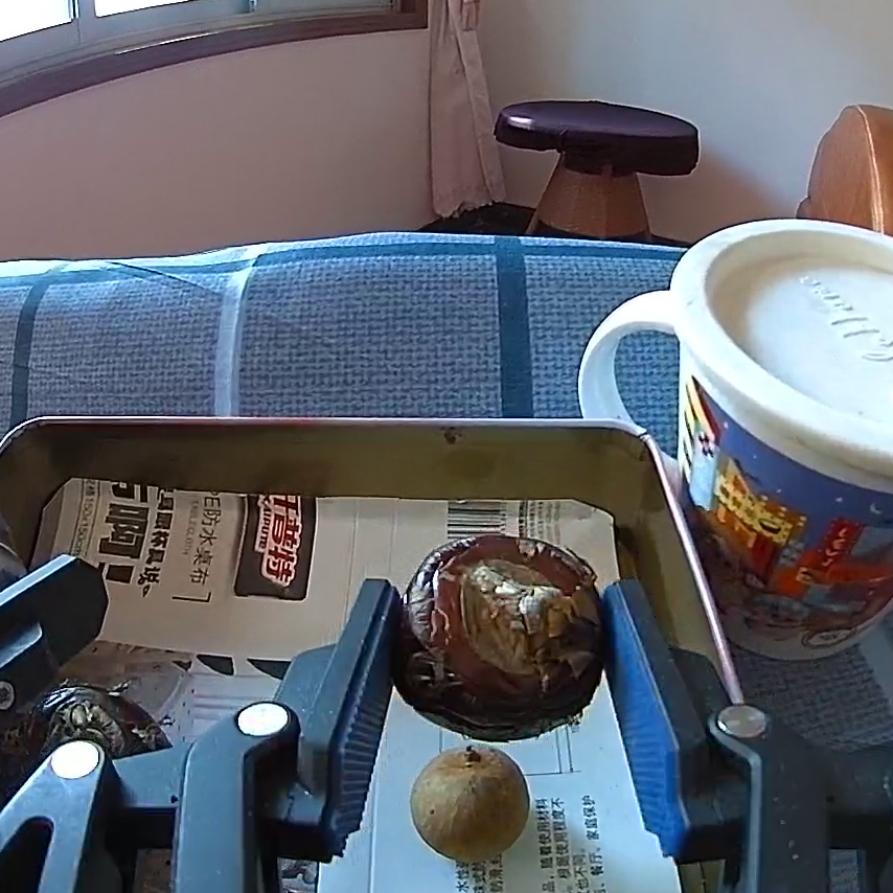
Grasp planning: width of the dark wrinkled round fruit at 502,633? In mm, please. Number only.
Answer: 36
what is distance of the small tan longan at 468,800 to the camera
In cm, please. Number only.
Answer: 11.4
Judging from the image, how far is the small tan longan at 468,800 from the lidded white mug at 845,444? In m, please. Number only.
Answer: 0.100
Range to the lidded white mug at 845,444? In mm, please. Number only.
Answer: 104
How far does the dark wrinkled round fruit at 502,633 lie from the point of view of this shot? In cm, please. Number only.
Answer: 10.3
